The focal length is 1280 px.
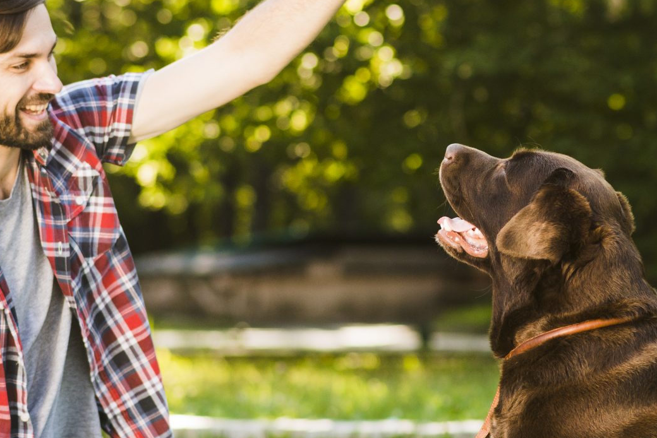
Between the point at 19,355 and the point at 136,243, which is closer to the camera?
the point at 19,355

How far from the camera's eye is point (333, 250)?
16953 millimetres

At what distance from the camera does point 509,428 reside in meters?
3.39

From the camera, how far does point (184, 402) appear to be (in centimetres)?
971

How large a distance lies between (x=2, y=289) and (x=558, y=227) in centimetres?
154

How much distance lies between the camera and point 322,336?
71.1 feet

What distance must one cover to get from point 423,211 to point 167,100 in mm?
10253

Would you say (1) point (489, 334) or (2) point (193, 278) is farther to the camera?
(2) point (193, 278)

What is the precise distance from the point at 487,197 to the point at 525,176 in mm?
131

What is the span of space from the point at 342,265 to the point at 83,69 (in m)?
5.42

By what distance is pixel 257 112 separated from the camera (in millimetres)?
12022

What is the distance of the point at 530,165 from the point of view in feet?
11.8

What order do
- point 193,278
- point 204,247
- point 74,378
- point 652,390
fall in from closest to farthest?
point 652,390, point 74,378, point 193,278, point 204,247

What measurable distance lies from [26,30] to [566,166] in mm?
1536

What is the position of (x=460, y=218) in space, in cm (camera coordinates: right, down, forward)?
(39, 0, 377)

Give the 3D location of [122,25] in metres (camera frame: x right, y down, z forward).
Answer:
(-2.02, -1.90, 12.57)

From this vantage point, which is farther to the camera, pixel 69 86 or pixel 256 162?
pixel 256 162

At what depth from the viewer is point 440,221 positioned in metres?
3.78

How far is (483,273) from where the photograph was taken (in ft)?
12.4

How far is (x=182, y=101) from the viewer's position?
3.96m

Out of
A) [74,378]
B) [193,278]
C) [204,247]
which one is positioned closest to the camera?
[74,378]

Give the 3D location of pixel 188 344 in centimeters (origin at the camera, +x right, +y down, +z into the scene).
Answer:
(-197, 177, 1813)

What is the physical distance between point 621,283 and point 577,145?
354 inches
